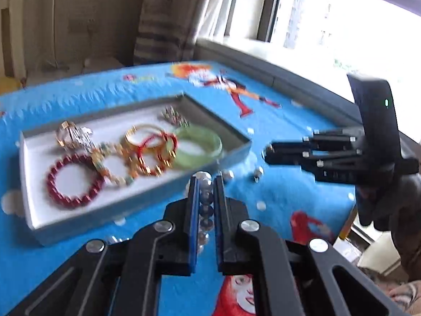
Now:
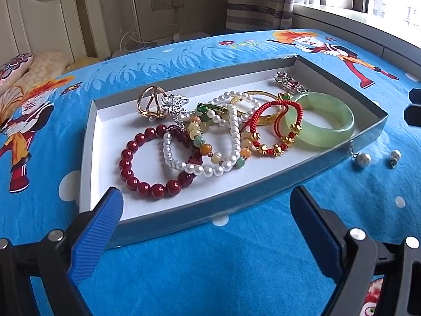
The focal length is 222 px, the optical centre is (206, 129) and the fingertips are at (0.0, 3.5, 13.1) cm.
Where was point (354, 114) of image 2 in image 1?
[223, 142]
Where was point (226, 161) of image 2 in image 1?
[120, 180]
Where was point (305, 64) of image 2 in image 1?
[190, 101]
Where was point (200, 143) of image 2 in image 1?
[100, 169]
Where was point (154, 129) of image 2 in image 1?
[69, 157]
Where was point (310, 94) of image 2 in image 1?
[189, 126]
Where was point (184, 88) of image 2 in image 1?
[91, 121]
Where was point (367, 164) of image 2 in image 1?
[231, 179]
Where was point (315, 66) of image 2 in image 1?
[198, 103]
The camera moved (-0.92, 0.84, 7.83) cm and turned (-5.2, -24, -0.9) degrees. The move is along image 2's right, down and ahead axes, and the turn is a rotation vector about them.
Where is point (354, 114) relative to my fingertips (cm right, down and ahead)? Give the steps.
In image 1: (223, 142)
Lens distortion: too large to triangulate
Depth ≈ 21.9 cm
Right of the camera ≈ 17.4 cm
Down from the camera ≈ -1.7 cm
From the fingertips = (right, down, depth) - fingertips = (17.4, -1.7, 21.9) - (0.0, 3.5, 13.1) = (17.4, -5.2, 8.8) cm
Between the fingers? no
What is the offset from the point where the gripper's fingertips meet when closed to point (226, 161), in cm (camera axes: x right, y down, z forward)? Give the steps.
In image 1: (120, 180)
Lens distortion: small
With the camera's turn undone = (120, 180) rotated by (5.2, 24, 0.9) degrees = (217, 156)
Parallax in x = 217 - 226 = -9 px, too small to triangulate
Depth ≈ 16.6 cm
Right of the camera = (x - centre x) * depth / focal length = (226 - 206) * 16.6 / 222 = 1.5 cm
Down from the camera = (y - centre y) * depth / focal length = (161 - 129) * 16.6 / 222 = 2.4 cm
From the fingertips = (right, down, depth) - fingertips = (1.5, 2.4, 16.6) - (0.0, 3.5, 13.1) = (1.5, -1.1, 3.5) cm
Between the fingers? no
